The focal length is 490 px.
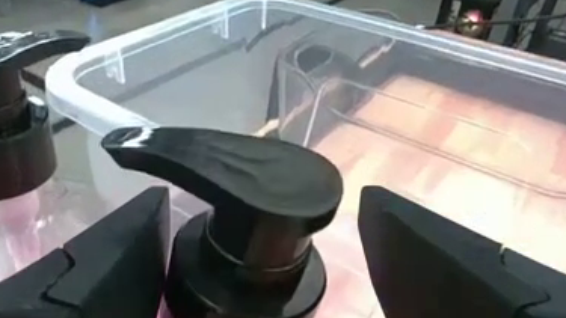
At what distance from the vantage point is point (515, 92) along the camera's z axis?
274mm

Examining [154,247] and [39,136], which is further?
[39,136]

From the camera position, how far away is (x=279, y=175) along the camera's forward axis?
0.09m

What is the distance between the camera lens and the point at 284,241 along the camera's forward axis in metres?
0.09

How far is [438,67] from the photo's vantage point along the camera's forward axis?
29.1 centimetres

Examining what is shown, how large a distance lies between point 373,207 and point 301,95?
10.08 inches

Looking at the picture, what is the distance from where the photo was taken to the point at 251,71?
1.118 feet

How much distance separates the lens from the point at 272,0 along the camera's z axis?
0.32 metres

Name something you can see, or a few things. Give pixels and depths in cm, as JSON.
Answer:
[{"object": "black-pump bottle", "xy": [243, 229], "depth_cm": 8.7}]

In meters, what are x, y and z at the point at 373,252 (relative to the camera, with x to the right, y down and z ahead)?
(0.018, 0.019, 0.103)

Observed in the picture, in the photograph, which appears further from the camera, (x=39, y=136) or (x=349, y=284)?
(x=349, y=284)

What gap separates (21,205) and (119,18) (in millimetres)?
3045

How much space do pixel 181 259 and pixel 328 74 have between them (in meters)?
0.25

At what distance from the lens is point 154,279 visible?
0.09 metres

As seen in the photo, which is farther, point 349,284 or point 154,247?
point 349,284

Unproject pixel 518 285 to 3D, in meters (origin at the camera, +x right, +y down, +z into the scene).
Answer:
(0.030, 0.016, 0.068)

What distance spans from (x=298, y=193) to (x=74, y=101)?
132 millimetres

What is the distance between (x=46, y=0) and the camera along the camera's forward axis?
10.011 ft
